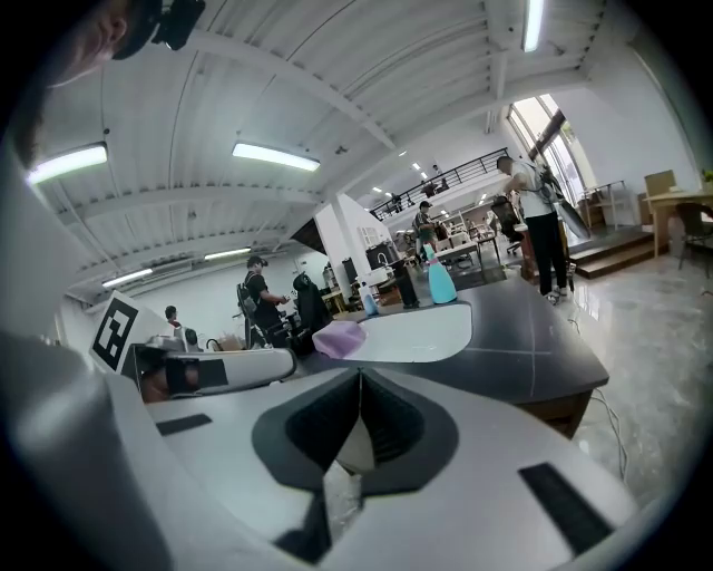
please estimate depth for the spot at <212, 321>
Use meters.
3.759 meters
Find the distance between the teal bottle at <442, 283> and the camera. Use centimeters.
52.0 centimeters
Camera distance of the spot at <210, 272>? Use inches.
153.8 inches
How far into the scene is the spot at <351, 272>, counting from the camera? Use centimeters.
396.9 centimeters
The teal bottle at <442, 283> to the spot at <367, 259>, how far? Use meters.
3.056 meters
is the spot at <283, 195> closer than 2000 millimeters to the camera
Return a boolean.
false
